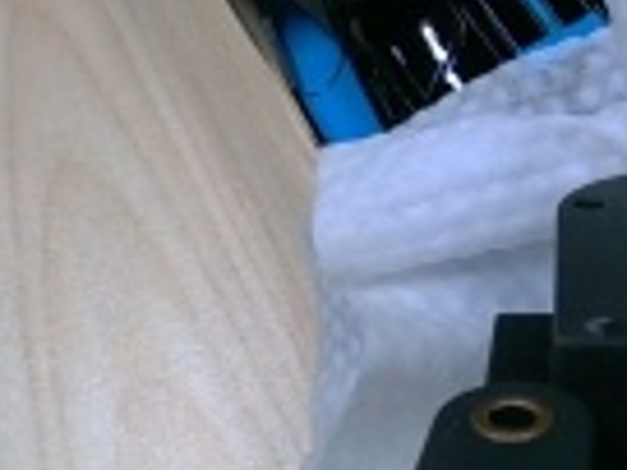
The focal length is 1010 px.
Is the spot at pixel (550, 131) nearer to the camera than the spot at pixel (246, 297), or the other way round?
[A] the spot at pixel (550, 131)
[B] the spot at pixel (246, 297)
A
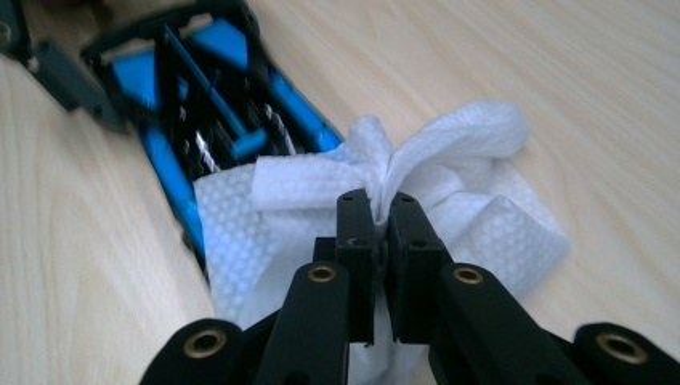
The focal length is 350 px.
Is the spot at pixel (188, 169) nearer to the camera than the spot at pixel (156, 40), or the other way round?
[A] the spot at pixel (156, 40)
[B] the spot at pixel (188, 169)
B
